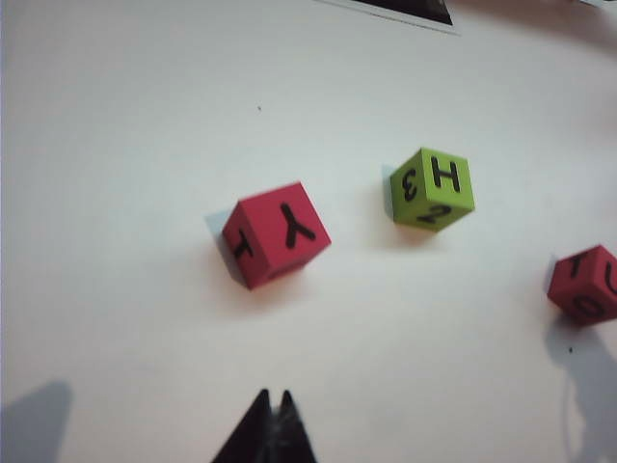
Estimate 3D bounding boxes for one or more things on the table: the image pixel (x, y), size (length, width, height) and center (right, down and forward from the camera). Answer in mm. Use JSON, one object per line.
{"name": "red letter cube", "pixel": [270, 234], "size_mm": [54, 51, 51], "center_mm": [-26, 7, 312]}
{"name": "green letter cube", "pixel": [432, 190], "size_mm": [54, 53, 50], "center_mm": [107, -34, 393]}

